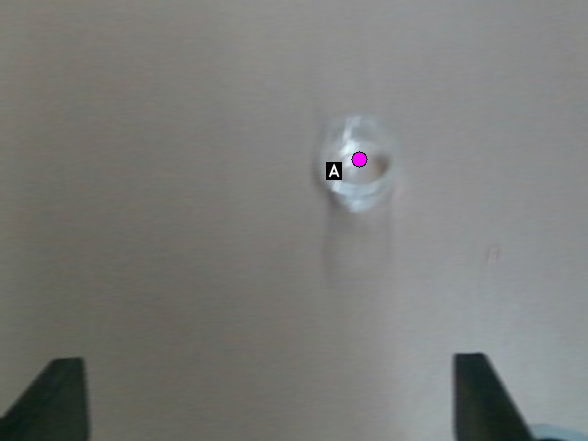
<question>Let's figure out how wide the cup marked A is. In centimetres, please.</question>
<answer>approximately 5.6 cm</answer>
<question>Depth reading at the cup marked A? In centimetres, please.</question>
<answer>approximately 45.3 cm</answer>
